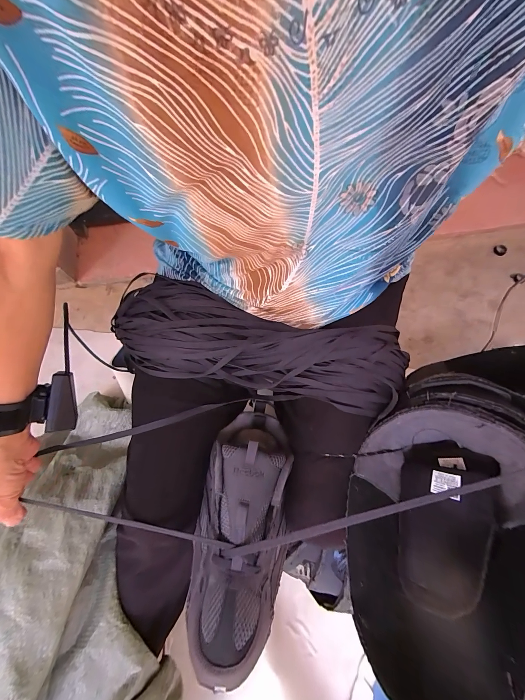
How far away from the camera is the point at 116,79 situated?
0.483 ft

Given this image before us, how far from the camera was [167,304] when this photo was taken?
0.321 m

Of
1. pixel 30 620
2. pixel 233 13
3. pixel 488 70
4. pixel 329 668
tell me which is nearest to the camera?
pixel 233 13

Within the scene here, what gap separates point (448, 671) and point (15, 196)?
0.469 meters

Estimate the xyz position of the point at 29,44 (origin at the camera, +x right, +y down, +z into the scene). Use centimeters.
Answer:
(-11.8, -15.5, 13.7)

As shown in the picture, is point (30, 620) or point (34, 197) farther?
point (30, 620)

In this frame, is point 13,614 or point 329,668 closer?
point 13,614

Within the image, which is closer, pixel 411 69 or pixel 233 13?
pixel 233 13

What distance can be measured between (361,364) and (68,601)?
503mm

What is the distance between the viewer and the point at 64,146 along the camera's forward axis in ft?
0.575

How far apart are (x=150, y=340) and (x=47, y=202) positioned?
0.518 ft

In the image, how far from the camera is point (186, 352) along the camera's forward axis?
321mm

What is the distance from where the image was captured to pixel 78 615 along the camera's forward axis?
396mm

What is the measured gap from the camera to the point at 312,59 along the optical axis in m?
0.133

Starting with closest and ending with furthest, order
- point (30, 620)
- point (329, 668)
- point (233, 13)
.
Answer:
point (233, 13) < point (30, 620) < point (329, 668)

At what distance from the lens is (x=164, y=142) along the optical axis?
6.77 inches

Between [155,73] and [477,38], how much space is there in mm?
166

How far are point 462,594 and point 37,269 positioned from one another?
0.473 meters

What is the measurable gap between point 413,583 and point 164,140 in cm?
41.0

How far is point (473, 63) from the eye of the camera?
0.462ft

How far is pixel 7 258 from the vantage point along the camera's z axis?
0.759 feet

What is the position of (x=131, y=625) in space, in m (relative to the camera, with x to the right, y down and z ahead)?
(-0.196, 0.410, 0.401)

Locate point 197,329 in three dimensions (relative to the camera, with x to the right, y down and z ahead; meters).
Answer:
(-0.076, -0.024, 0.316)
